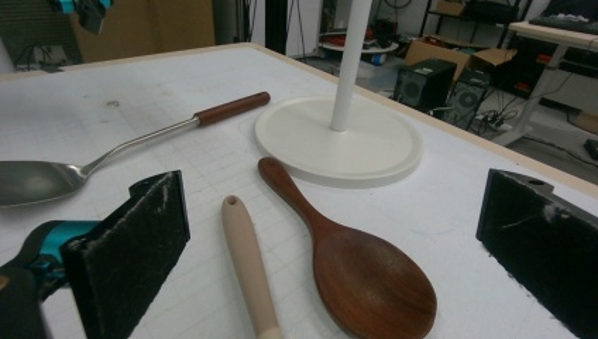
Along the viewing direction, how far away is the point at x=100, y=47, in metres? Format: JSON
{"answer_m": 1.621}
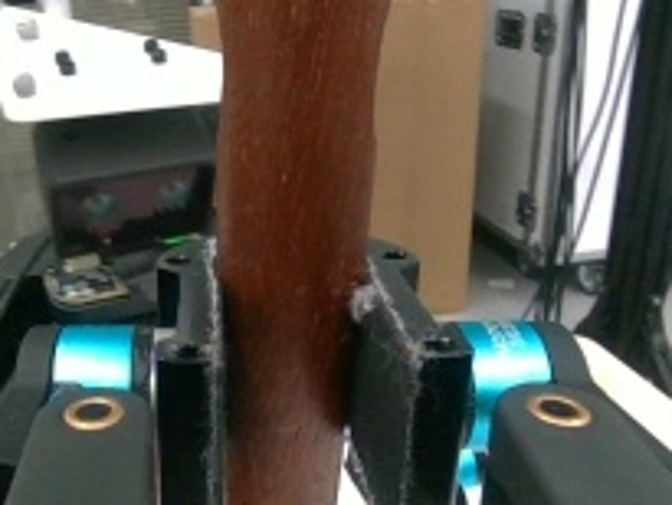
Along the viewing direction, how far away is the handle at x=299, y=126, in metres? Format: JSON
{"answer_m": 0.083}
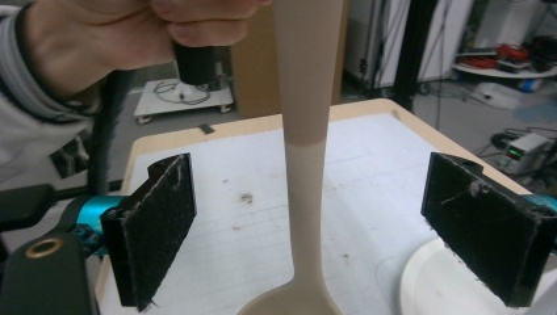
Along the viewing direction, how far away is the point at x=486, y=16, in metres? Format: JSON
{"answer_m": 2.384}
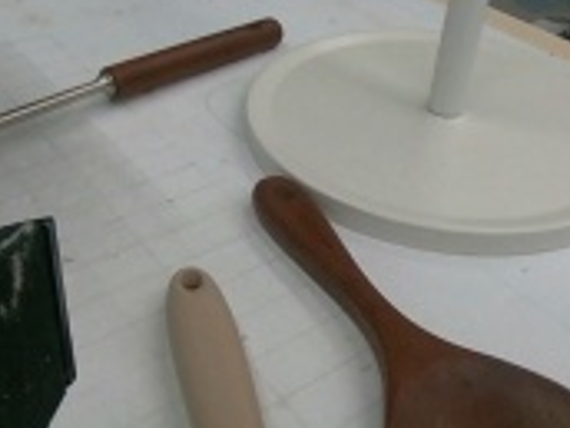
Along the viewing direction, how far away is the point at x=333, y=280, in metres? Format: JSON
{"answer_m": 0.269}
